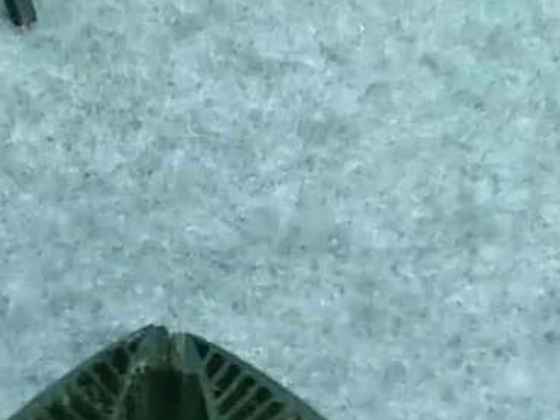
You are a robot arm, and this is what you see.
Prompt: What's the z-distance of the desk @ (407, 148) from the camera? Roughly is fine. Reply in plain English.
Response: The camera is separated from the desk @ (407, 148) by 16 cm.

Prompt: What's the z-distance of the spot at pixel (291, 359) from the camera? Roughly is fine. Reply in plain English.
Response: The camera is separated from the spot at pixel (291, 359) by 15 cm.

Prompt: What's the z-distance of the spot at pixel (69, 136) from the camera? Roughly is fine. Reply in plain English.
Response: The camera is separated from the spot at pixel (69, 136) by 15 cm.

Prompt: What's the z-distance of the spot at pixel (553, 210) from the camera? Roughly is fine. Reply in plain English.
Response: The camera is separated from the spot at pixel (553, 210) by 16 cm.

